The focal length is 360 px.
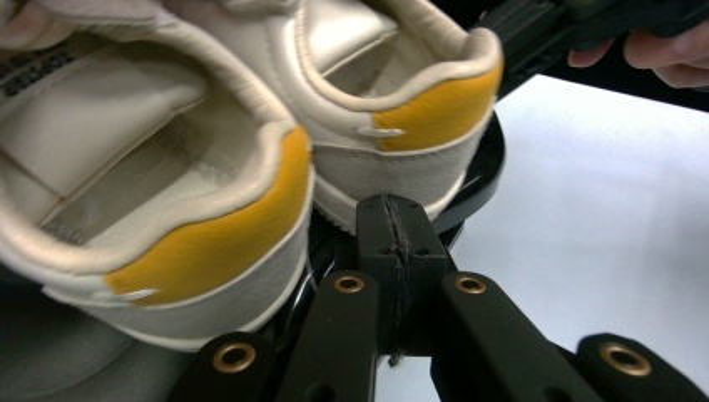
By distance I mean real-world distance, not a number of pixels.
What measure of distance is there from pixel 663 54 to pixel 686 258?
0.197 m

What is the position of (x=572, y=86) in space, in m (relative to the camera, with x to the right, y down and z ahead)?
(0.236, -0.124, 0.390)

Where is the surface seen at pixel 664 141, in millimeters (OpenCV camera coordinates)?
(282, -54, 327)

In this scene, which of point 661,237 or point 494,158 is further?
point 661,237

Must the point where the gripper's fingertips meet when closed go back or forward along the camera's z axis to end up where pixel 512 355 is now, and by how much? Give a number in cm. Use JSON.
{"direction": "back", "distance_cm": 6.2}

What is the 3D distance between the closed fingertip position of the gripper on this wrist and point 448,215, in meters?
0.055

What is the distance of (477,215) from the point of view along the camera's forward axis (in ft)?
0.920

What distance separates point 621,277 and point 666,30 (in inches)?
7.14

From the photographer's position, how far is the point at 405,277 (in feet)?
0.256

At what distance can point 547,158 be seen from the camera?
320mm

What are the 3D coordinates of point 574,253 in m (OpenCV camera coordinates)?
(0.156, 0.037, 0.256)

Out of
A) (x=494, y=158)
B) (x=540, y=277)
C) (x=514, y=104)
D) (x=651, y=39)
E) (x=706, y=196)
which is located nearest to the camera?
(x=651, y=39)

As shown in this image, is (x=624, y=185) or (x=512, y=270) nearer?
(x=512, y=270)

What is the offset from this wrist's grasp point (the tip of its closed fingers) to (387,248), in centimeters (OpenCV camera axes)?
(-0.2, 0.3, -3.3)

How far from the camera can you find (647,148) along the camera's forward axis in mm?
323

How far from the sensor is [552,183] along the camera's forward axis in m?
0.301

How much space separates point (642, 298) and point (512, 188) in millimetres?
114

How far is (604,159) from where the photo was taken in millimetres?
315

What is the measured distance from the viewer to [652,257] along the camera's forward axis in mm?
252

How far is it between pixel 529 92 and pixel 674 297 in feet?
0.770

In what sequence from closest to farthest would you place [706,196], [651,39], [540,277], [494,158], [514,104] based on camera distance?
[651,39], [494,158], [540,277], [706,196], [514,104]

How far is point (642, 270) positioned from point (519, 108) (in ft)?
0.625

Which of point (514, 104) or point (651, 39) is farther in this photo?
point (514, 104)

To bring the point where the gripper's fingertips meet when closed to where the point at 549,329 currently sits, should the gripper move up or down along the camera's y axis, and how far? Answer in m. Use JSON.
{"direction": "down", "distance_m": 0.070}

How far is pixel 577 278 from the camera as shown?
0.798 feet

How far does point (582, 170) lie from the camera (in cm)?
30.9
